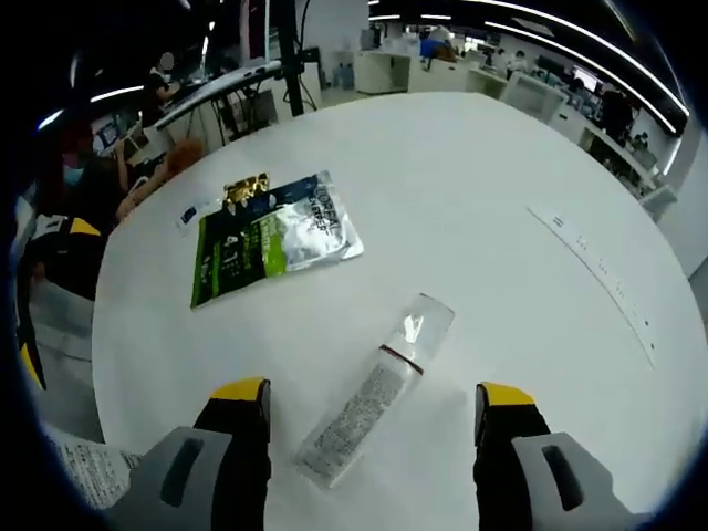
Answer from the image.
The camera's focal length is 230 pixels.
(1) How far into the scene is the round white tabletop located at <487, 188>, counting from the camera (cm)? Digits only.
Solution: 23.9
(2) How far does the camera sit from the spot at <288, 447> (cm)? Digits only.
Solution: 11.0
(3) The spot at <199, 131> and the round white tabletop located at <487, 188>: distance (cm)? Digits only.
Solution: 174.9
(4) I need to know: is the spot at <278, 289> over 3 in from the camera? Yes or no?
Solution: yes
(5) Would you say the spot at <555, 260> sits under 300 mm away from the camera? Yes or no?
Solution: yes
